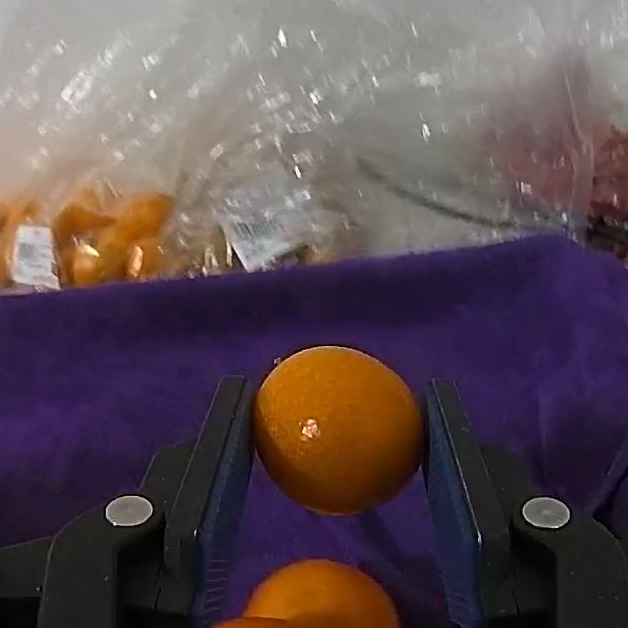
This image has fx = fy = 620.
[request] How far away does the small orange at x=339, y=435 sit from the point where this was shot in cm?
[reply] about 9.9 cm
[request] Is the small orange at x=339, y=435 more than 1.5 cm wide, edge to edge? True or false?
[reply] true
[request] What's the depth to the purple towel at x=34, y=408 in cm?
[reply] about 27.1 cm
